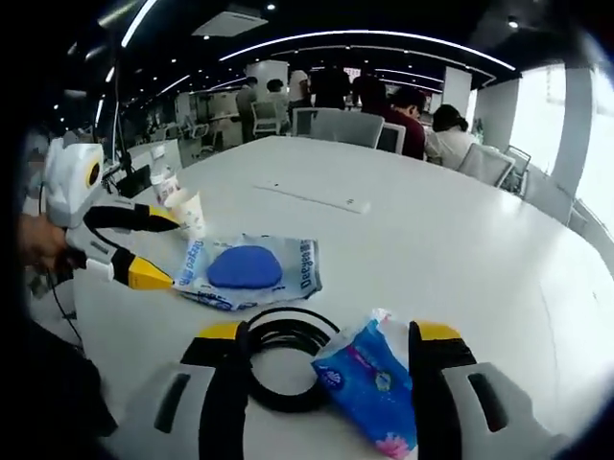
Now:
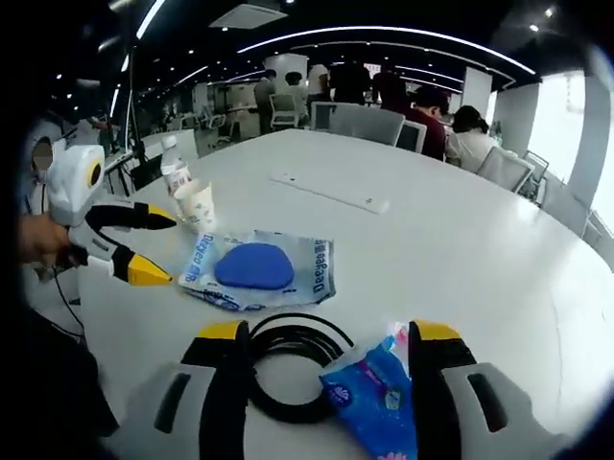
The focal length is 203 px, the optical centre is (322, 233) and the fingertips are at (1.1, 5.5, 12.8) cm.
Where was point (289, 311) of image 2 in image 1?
[279, 306]
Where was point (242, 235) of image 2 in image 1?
[231, 239]
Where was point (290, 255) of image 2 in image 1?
[277, 255]
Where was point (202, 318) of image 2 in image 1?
[198, 319]
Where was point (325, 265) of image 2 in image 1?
[311, 263]
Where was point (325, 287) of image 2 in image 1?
[312, 282]
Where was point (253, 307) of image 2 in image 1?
[246, 305]
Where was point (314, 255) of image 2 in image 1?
[300, 254]
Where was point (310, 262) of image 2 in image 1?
[296, 260]
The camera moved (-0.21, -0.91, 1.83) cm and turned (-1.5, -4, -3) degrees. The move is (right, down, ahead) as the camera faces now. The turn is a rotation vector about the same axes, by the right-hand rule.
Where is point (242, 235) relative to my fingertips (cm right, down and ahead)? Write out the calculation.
Same point in image 1: (231, 239)
Lens distortion: small
Without the rotation = (231, 239) rotated by (1.5, 4, 3) degrees = (247, 229)
Disparity in y = 229 - 235 = -6 px, too small to triangulate
Estimated depth ≈ 31.0 cm
Right of the camera ≈ -13.0 cm
Down from the camera ≈ 0.2 cm
Offset = (right, down, depth) - fingertips = (-13.0, 0.2, 31.0) - (1.1, 5.5, 12.8) = (-14.1, -5.3, 18.2) cm
Between the fingers? no
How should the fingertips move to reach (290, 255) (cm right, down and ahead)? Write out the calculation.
Same point in image 1: (277, 255)
Lens distortion: small
Without the rotation = (277, 255) rotated by (1.5, 4, 3) degrees = (291, 247)
Disparity in y = 247 - 255 = -8 px, too small to triangulate
Estimated depth ≈ 28.7 cm
Right of the camera ≈ -4.7 cm
Down from the camera ≈ 3.1 cm
Offset = (right, down, depth) - fingertips = (-4.7, 3.1, 28.7) - (1.1, 5.5, 12.8) = (-5.8, -2.4, 15.9) cm
Between the fingers? no
